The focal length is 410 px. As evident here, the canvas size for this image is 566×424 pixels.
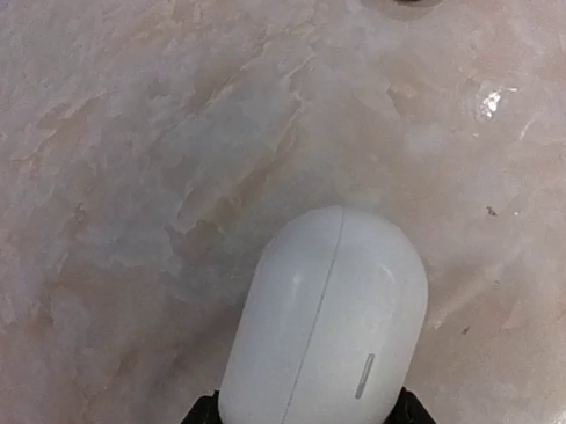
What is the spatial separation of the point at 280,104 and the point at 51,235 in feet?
0.441

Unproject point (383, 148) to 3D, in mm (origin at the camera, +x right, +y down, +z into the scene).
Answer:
(39, -25, 156)

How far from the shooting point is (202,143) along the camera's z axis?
17.8 centimetres

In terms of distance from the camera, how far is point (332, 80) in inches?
6.68

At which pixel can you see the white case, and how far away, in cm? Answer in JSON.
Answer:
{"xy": [321, 350], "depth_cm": 7.7}

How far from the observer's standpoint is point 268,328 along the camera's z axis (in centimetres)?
8.2

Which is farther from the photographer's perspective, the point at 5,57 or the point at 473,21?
the point at 5,57

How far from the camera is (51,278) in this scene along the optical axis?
185 millimetres

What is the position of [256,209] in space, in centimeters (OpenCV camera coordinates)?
(-1.0, -0.1, 16.4)

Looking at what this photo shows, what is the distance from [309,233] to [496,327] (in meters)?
0.091

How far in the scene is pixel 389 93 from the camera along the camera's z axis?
16.2 centimetres

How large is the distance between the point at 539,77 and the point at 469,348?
11.7 centimetres

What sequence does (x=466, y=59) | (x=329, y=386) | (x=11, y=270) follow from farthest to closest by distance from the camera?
(x=11, y=270) > (x=466, y=59) > (x=329, y=386)

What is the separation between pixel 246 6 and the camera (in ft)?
0.634

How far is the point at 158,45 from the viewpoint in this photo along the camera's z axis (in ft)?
0.664

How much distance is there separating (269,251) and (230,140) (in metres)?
0.095

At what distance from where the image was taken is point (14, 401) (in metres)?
0.176

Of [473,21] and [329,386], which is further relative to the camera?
[473,21]
